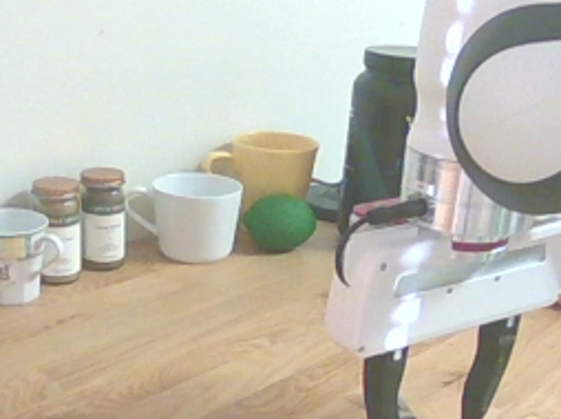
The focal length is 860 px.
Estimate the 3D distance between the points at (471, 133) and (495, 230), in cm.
13.6
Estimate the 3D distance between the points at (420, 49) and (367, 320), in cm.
17.0
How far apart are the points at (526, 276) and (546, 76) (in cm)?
24.8
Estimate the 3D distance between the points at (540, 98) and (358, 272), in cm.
17.2
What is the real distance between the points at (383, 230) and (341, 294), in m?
0.05
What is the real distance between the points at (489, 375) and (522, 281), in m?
0.08
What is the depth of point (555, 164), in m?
0.40
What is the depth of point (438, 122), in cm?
52.9
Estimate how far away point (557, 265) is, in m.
0.62
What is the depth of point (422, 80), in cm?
53.1
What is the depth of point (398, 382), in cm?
59.6
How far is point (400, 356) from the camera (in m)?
0.59
